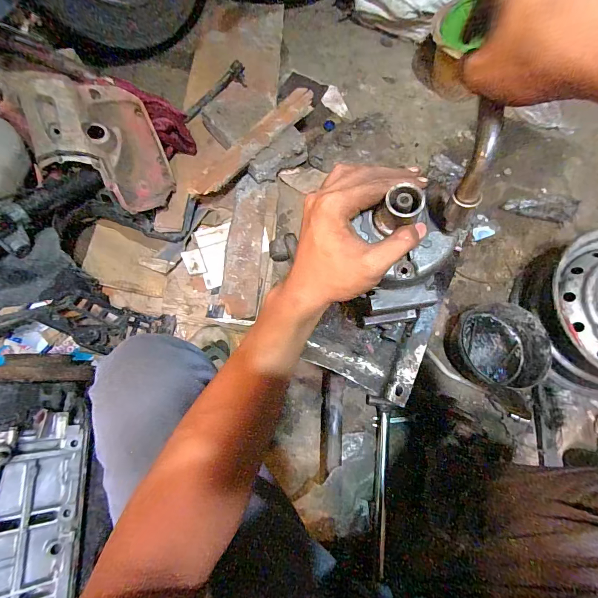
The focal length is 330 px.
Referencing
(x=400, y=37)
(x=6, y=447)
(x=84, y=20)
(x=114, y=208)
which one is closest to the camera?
(x=6, y=447)

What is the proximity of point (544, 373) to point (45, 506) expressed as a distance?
3.111ft

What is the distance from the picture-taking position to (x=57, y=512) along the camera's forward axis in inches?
18.43

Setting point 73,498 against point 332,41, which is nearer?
point 73,498

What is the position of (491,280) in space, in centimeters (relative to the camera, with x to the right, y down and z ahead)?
(48.1, -4.6, 84.6)

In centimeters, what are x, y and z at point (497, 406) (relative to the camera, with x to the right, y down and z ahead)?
(44.7, 24.2, 75.9)

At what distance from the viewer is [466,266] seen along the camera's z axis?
854 mm

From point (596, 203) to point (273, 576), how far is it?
112.9 centimetres

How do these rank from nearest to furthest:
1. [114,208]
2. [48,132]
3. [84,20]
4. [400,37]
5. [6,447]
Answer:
[6,447]
[48,132]
[114,208]
[84,20]
[400,37]

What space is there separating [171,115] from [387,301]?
80.8 centimetres

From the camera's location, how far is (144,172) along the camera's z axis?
828 mm

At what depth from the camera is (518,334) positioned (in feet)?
2.565

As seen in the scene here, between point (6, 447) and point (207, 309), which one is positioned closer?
point (6, 447)

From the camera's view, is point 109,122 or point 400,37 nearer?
point 109,122

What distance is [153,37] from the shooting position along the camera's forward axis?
40.25 inches

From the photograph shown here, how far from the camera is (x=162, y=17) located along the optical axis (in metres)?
1.003

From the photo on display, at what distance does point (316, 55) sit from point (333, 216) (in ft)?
3.445

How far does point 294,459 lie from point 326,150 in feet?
2.593

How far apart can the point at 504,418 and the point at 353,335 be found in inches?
22.24

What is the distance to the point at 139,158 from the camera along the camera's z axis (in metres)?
0.810

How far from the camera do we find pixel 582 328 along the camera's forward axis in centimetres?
68.9

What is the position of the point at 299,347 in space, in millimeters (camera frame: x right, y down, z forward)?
(0, 43, 291)

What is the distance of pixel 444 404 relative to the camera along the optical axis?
2.369ft
